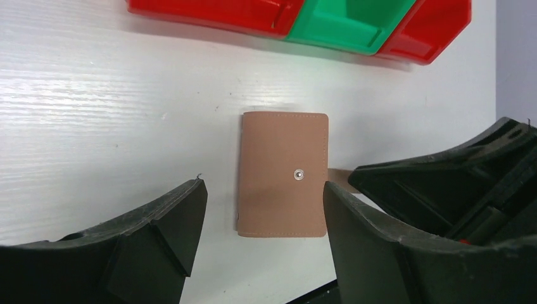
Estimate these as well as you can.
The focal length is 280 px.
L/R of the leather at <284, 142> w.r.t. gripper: Right.
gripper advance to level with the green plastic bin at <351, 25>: 6.8 in.
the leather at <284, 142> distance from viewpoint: 9.4 in.
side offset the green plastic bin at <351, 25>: Right: 3.0 in.
